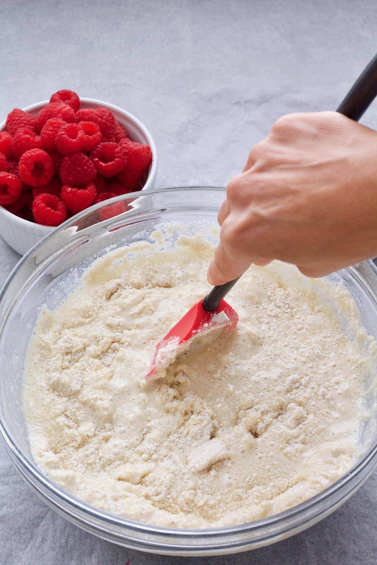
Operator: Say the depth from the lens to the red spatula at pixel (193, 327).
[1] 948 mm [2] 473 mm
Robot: [2]
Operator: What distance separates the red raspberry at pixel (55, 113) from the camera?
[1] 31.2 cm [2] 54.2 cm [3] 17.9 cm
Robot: [2]
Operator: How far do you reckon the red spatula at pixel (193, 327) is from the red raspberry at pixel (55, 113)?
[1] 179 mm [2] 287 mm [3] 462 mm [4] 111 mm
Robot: [1]
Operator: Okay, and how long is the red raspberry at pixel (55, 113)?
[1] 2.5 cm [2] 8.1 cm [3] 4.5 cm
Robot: [1]
